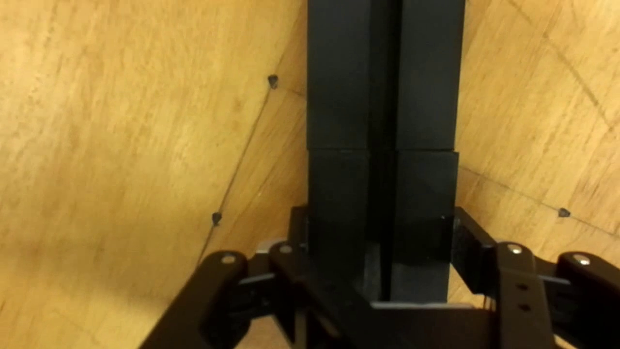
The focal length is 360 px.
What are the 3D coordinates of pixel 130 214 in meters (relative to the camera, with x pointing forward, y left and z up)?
(0.166, 0.085, -0.018)

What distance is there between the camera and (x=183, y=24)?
0.154 meters

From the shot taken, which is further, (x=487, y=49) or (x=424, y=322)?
(x=487, y=49)

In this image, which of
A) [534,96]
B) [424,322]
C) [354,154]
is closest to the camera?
[424,322]

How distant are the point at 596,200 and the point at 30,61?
26.9cm

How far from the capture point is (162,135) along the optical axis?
16.1 centimetres

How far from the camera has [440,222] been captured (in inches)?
5.93

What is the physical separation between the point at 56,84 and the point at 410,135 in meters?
0.154

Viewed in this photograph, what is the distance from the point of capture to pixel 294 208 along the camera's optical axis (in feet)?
0.507

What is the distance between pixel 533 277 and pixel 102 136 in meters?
0.173

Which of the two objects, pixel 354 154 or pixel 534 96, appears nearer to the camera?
pixel 354 154

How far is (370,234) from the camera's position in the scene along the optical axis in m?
0.164

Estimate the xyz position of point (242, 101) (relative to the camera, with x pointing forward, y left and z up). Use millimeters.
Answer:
(160, 31, 34)

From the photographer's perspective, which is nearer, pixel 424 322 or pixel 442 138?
pixel 424 322

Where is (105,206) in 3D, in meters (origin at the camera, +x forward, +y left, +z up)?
(0.165, 0.096, -0.014)

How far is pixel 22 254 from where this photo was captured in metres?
0.166

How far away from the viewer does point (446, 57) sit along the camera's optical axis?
0.464 feet

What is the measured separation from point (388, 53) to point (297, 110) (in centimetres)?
4.7

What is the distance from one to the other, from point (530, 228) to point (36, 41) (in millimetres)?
241

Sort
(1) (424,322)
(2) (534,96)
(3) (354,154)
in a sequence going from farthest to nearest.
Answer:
(2) (534,96) > (3) (354,154) > (1) (424,322)

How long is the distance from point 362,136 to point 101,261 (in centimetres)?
13.5

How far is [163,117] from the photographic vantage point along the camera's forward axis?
160mm

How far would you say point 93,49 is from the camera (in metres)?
0.154
